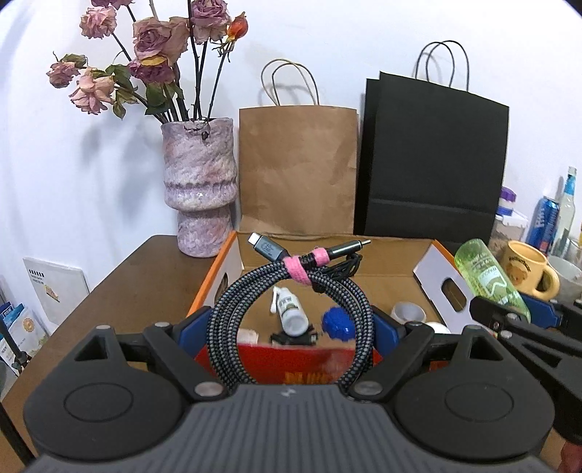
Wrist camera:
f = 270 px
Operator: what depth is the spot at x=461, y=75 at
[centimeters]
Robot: 39.0
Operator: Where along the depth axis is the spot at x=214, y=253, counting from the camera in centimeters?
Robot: 47.9
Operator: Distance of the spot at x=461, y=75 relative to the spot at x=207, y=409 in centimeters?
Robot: 62.6
